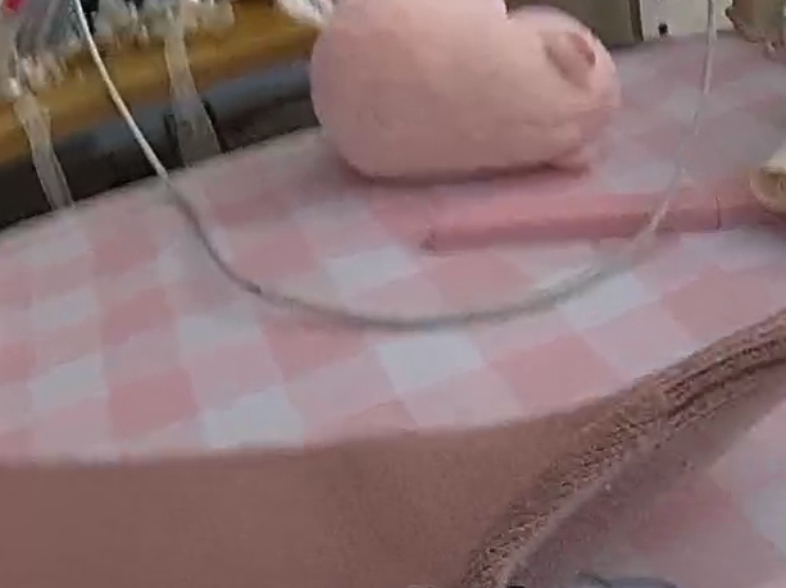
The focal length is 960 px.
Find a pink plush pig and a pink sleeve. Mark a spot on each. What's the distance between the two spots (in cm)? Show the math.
Pink plush pig: at (464, 81), depth ≈ 32.0 cm
Pink sleeve: at (657, 427), depth ≈ 12.2 cm
Gap across the image ≈ 11.2 cm
Depth gap = 32.0 − 12.2 = 19.8 cm
Total distance = √(gap across the image² + depth gap²) = √(11.2² + 19.8²) = 22.7 cm
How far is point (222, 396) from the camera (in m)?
0.27
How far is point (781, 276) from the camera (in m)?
0.28
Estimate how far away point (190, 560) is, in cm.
21.6
